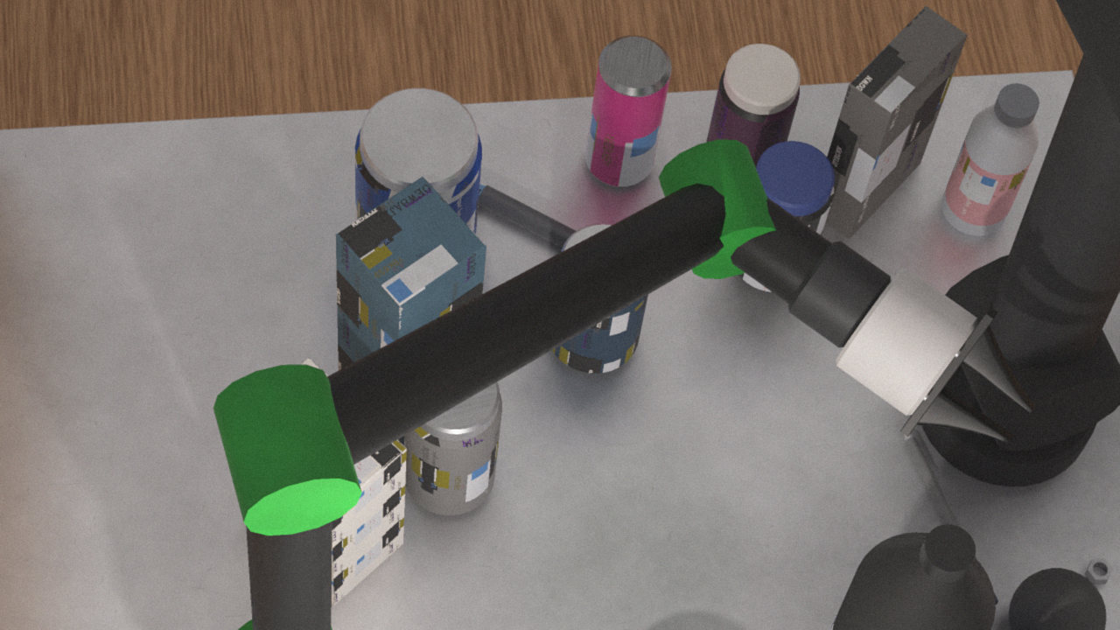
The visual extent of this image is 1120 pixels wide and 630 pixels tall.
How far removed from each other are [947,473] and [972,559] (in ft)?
1.231

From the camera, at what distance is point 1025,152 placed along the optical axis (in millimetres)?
1842

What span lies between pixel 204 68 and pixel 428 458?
1.377 metres

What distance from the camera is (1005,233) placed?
193.7 centimetres

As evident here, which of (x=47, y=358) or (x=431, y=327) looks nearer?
(x=431, y=327)

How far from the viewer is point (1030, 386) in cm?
172.4

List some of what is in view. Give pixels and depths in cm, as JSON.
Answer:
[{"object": "bottle", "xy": [992, 162], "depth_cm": 184.5}, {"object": "jar", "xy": [456, 455], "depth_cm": 170.0}]

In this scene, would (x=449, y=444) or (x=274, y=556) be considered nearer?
(x=274, y=556)

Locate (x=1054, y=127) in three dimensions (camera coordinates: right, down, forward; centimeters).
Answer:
(38.9, -14.7, 198.7)

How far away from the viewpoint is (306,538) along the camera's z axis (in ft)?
4.355

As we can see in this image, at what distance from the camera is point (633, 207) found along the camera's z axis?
192.5cm

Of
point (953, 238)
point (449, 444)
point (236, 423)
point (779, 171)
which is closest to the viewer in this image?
point (236, 423)

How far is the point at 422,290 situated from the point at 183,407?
0.266 metres

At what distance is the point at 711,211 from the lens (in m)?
1.548

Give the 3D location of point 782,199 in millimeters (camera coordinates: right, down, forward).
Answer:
(158, -81, 1789)

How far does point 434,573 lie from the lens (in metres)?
1.772

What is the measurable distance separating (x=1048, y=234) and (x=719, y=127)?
376 mm

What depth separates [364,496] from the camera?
64.70 inches
